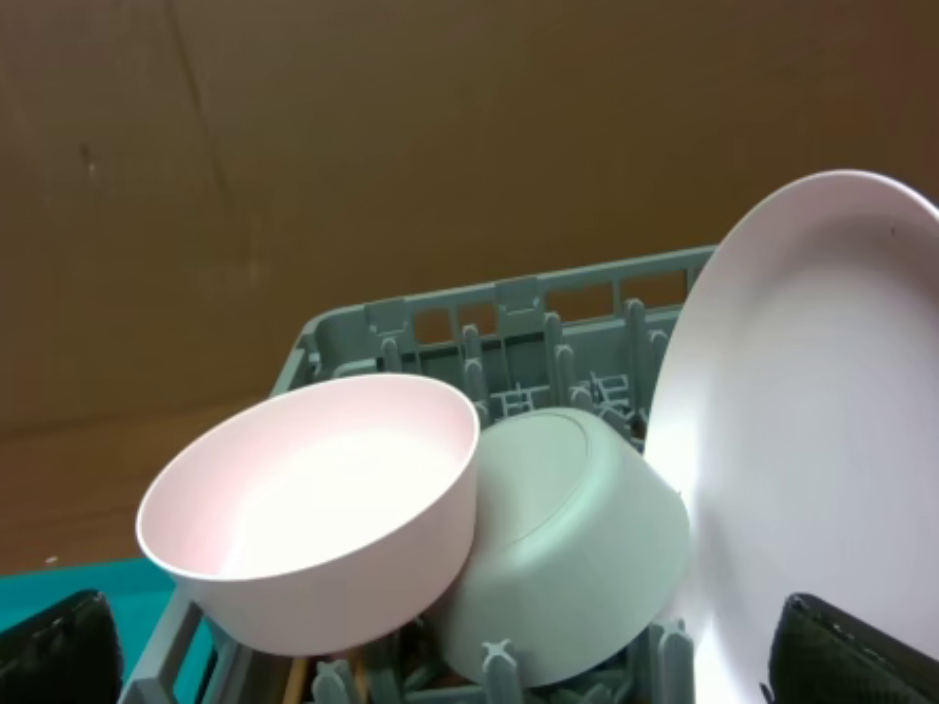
If the photo were rotated 180 degrees, which side would the plate at pixel x=859, y=442 end up on, left or right?
left
Of two statements, 'the plate at pixel x=859, y=442 is left of the centre' and 'the plate at pixel x=859, y=442 is right of the centre', which is true, the first or the second?
the second
